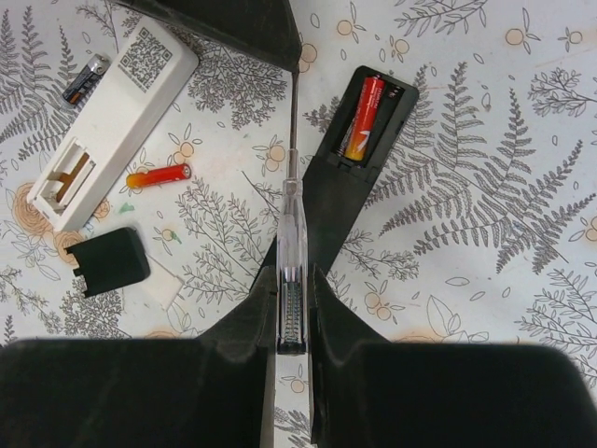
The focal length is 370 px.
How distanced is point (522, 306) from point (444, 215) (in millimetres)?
66

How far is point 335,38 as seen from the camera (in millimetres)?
206

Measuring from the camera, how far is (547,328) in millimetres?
199

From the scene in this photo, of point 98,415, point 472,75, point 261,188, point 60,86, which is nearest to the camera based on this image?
point 98,415

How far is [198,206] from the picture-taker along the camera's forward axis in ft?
0.784

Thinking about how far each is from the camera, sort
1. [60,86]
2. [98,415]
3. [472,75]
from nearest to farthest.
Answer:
[98,415], [472,75], [60,86]

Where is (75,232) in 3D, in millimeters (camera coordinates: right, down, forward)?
(-163, 3, 264)

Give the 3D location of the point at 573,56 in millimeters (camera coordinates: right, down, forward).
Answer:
(137, -86, 181)

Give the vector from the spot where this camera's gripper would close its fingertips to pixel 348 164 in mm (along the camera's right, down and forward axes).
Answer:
(29, -54, 53)

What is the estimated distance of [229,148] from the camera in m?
0.229

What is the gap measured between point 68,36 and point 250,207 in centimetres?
17.3

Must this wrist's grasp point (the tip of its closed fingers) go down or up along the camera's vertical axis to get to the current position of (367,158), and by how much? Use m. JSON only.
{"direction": "up", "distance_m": 0.057}

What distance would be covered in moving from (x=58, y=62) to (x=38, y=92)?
0.089 ft

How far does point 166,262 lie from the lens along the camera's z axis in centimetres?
25.0

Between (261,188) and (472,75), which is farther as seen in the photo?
(261,188)

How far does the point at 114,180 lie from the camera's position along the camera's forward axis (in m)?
0.246

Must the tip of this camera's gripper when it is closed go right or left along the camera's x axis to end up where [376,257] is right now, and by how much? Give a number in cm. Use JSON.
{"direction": "right", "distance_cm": 4.7}

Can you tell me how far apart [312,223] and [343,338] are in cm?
13.5

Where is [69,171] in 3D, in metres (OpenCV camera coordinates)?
(-0.156, -0.039, 0.246)

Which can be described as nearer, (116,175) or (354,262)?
(354,262)

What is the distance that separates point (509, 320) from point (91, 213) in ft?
0.904

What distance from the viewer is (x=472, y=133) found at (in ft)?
0.643

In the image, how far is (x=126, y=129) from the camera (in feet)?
0.726

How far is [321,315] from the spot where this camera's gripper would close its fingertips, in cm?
5.6

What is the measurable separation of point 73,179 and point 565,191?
0.297 meters

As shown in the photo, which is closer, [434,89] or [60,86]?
[434,89]

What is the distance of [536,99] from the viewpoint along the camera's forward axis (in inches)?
7.36
